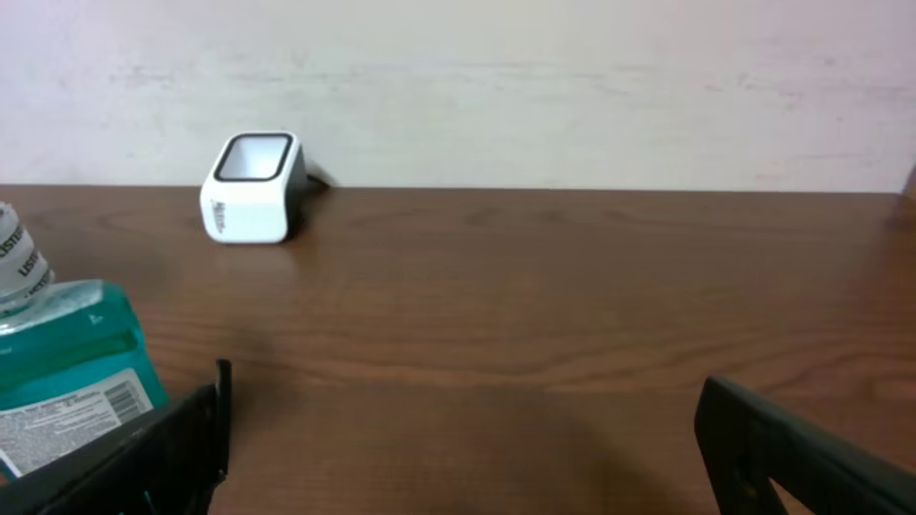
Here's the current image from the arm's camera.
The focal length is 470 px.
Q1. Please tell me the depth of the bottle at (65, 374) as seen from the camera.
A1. Roughly 19.1 centimeters.

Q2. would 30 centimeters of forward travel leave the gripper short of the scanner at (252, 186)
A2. yes

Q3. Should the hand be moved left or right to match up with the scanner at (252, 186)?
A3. The answer is left.

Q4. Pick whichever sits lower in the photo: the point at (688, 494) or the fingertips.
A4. The point at (688, 494) is lower in the photo.

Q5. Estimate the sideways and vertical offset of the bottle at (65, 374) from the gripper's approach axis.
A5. In the gripper's own frame, pointing the fingers straight at the bottle at (65, 374) calls for a shift of 16.2 centimeters left and 5.3 centimeters down.

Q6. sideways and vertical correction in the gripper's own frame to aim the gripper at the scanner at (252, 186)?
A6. The gripper should go 20.3 centimeters left and 5.8 centimeters down.

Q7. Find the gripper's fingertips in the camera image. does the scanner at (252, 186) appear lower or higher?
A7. In the camera image, the scanner at (252, 186) appears higher than the gripper's fingertips.

